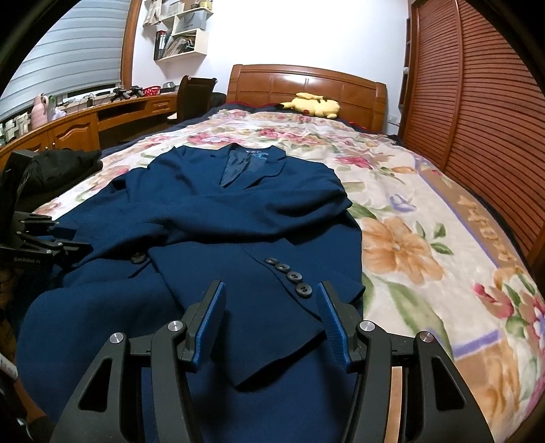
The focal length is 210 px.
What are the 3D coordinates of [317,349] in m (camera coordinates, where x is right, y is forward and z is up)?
(0.029, 0.125, -0.077)

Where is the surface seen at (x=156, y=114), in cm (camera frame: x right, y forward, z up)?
(-100.8, 150.4, 100.8)

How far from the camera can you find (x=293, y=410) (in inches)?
3.59

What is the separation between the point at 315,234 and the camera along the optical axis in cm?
24.2

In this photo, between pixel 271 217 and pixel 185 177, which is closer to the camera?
pixel 271 217

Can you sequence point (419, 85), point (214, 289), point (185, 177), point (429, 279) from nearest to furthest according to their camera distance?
point (214, 289) < point (429, 279) < point (185, 177) < point (419, 85)

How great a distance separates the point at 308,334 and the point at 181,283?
92 mm

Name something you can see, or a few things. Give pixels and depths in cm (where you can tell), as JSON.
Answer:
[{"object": "black garment", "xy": [61, 163]}, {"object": "dark chair", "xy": [193, 95]}, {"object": "flowered bedspread", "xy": [425, 211], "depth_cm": 35.9}]

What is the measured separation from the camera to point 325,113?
1720 mm

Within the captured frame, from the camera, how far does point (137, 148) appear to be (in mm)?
634

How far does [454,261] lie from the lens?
0.237m

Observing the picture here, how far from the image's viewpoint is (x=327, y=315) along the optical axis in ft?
0.312

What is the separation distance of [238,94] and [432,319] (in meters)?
2.379

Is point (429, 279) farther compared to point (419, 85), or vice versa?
point (419, 85)

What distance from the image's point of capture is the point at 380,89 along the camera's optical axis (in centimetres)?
156.4

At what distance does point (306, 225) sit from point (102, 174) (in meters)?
0.535

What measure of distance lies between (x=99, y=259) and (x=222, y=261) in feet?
0.396

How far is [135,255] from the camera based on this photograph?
6.88 inches
